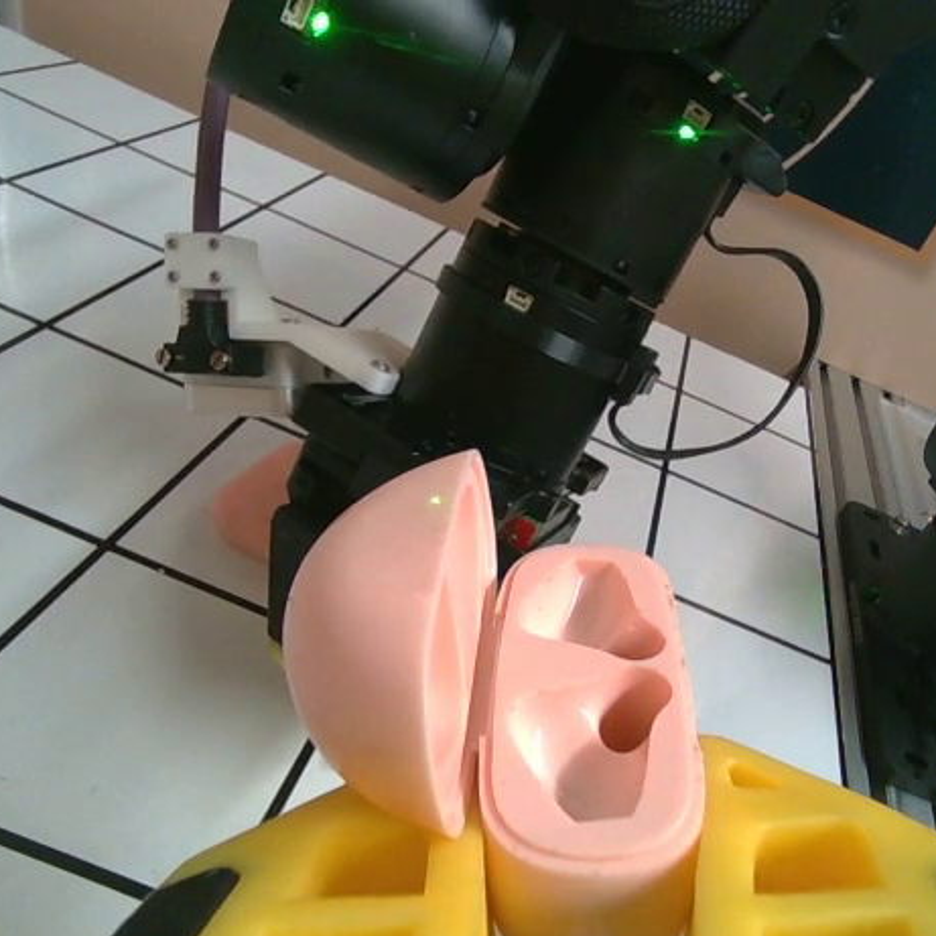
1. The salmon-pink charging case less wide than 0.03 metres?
No.
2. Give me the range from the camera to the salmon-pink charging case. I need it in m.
The camera is 0.077 metres from the salmon-pink charging case.
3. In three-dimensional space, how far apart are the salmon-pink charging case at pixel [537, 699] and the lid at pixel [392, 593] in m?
Just about 0.020 metres.
